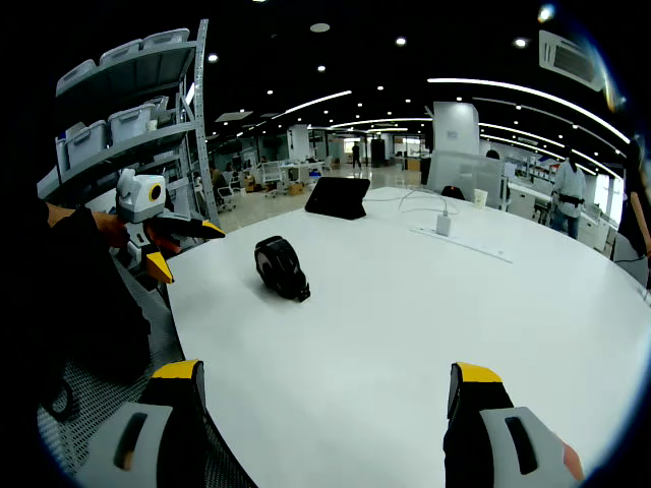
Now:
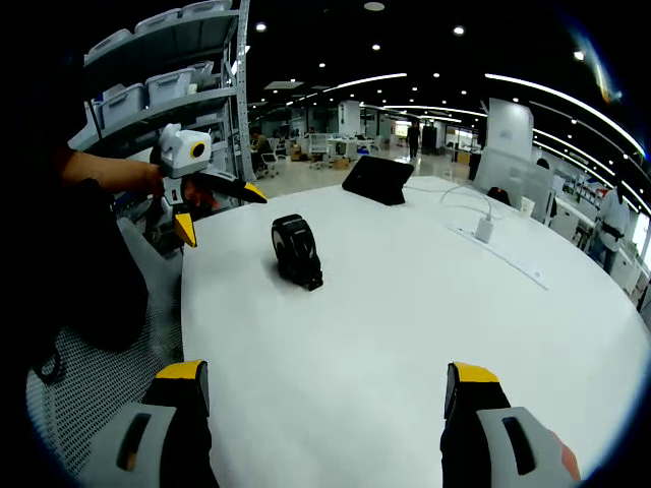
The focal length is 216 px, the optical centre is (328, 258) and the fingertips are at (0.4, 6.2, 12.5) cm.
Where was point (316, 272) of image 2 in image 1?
[303, 285]
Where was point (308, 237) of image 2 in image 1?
[292, 254]
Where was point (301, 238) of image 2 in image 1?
[286, 255]
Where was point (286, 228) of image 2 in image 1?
[270, 248]
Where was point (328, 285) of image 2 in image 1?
[314, 295]
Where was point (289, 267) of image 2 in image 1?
[278, 284]
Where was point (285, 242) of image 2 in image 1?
[271, 261]
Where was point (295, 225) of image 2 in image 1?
[278, 244]
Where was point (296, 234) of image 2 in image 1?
[281, 252]
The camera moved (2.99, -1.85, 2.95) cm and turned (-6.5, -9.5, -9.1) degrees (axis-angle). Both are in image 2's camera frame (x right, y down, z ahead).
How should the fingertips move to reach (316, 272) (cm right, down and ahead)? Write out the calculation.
In image 1: (303, 285)
Lens distortion: small
Corrected for the turn = (303, 285) rotated by (6.5, 9.5, 9.1) degrees = (337, 259)
Parallax in x = 337 - 316 = 21 px
Pixels from centre = 337 - 328 = 9 px
Depth = (focal length × move right - pixels from centre × move ahead) / parallax = (216 × 2.99 - 9 × 2.95) / 21 = (645.84 - 26.55) / 21 = 619.29 / 21 = 29.5 cm
Right of the camera = (x - centre x) × depth / focal length = (316 - 328) × 29.5 / 216 = -1.6 cm
Down from the camera = (y - centre y) × depth / focal length = (272 - 258) × 29.5 / 216 = 1.9 cm
Offset = (right, down, depth) - fingertips = (-1.6, 1.9, 29.5) - (0.4, 6.2, 12.5) = (-2.0, -4.3, 17.0) cm
Between the fingers? no
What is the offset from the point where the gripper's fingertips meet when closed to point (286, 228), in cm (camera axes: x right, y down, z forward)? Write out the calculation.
In image 1: (270, 248)
Lens distortion: small
Corrected for the turn = (270, 248) rotated by (6.5, 9.5, 9.1) degrees = (311, 218)
Parallax in x = 311 - 286 = 25 px
Pixels from centre = 311 - 328 = -17 px
Depth = (focal length × move right - pixels from centre × move ahead) / parallax = (216 × 2.99 - (-17) × 2.95) / 25 = (645.84 - (-50.15)) / 25 = 695.99 / 25 = 27.8 cm
Right of the camera ≈ -5.5 cm
Down from the camera ≈ -4.0 cm
Offset = (right, down, depth) - fingertips = (-5.5, -4.0, 27.8) - (0.4, 6.2, 12.5) = (-5.9, -10.2, 15.3) cm
Between the fingers? no
